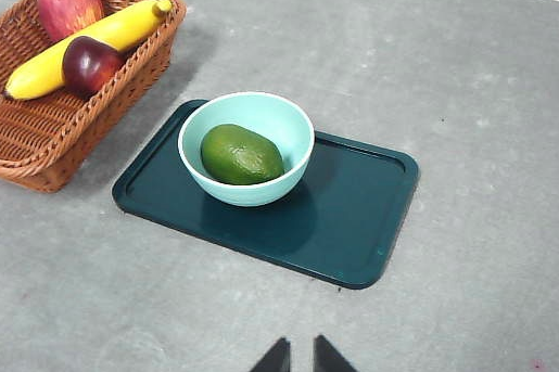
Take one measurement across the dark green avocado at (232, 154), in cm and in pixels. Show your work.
Physical size ≈ 7.3 cm
Edges: (201, 154), (280, 154)
Size in pixels = 280 - 201 = 79 px
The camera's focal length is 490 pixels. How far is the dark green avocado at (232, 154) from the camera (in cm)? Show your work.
Distance = focal length * physical size / size in pixels = 490 * 7.3 / 79 = 45.3 cm
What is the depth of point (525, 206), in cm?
45.8
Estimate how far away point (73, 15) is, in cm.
53.4
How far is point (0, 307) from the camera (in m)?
0.41
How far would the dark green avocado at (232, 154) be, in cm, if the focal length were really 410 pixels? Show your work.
Distance = focal length * physical size / size in pixels = 410 * 7.3 / 79 = 37.9 cm
